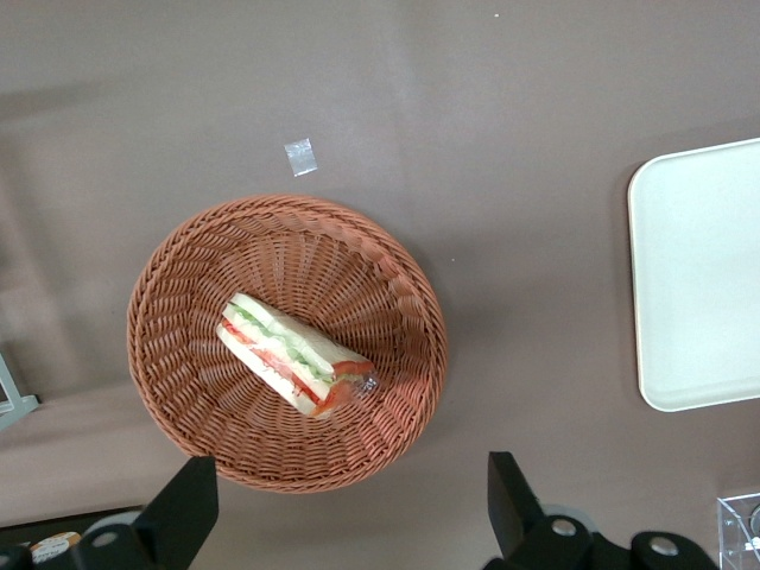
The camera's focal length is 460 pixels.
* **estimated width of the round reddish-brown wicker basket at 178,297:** 0.284 meters
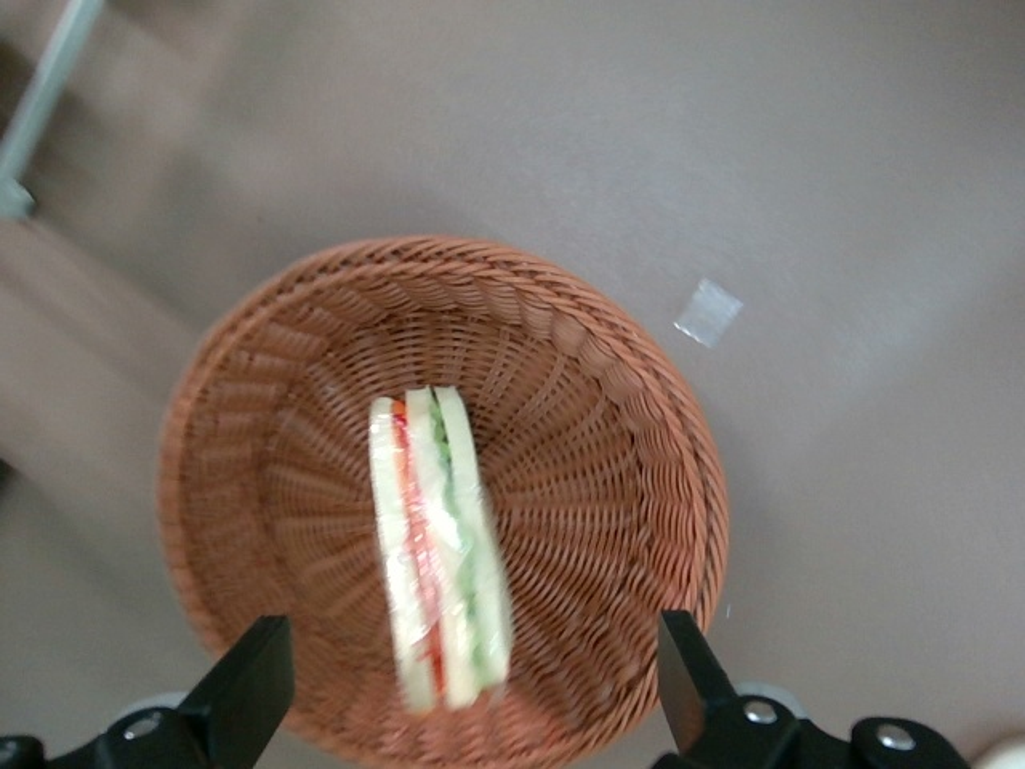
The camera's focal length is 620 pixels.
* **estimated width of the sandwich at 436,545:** 0.052 meters
